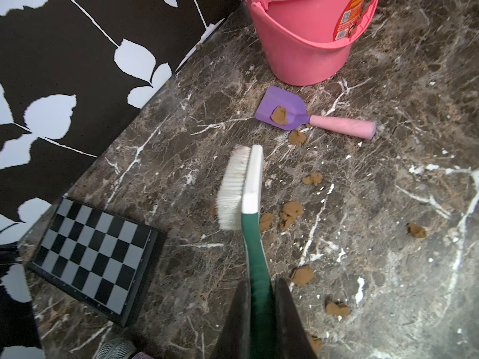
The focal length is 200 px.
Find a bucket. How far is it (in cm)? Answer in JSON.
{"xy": [307, 31], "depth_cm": 27.2}
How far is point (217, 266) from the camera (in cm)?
32.9
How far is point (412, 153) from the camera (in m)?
0.30
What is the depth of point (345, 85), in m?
0.37
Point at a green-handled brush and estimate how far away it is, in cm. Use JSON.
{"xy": [239, 192], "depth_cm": 13.0}
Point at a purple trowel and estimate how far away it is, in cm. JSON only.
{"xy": [361, 129], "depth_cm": 30.6}
